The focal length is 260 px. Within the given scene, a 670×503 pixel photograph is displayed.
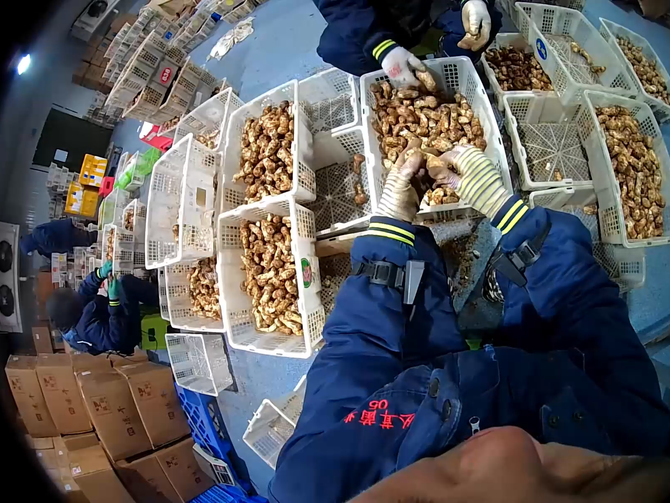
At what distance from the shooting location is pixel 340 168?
41.00 inches

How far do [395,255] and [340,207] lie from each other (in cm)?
67.8

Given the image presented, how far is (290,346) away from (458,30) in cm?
110.0

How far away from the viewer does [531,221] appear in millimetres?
283

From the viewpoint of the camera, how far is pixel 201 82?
1219 millimetres

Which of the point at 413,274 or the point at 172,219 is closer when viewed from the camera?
the point at 413,274

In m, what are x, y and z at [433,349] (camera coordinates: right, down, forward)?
(0.177, 0.181, 0.422)

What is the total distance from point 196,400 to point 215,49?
298.7 centimetres

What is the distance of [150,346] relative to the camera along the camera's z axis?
4.407 feet

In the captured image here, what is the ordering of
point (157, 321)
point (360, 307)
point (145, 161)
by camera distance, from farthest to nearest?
point (145, 161) > point (157, 321) > point (360, 307)

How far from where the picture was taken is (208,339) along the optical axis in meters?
1.276

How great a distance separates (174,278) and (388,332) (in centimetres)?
118.3

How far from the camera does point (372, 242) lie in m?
0.382

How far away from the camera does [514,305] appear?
39.2 cm

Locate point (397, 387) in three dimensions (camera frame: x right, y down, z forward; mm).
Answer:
(65, 150, 248)

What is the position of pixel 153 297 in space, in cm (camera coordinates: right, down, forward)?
(-139.2, 34.7, 156.2)

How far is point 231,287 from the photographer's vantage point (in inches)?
35.00

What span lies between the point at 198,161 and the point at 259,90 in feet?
2.811

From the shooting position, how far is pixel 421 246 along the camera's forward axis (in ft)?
1.439

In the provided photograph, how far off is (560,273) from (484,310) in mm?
578

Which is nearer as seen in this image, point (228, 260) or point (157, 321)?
point (228, 260)

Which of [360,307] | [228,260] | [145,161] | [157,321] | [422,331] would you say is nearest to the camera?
[360,307]
